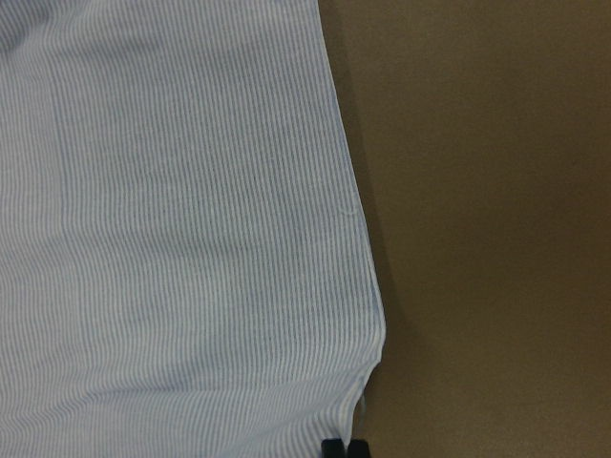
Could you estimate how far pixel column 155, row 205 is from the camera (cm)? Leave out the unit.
22.7
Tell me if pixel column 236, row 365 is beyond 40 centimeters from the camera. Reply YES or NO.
NO
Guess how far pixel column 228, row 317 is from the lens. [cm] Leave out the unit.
22.4
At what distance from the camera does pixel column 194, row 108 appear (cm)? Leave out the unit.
22.4
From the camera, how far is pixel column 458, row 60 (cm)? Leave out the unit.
21.2
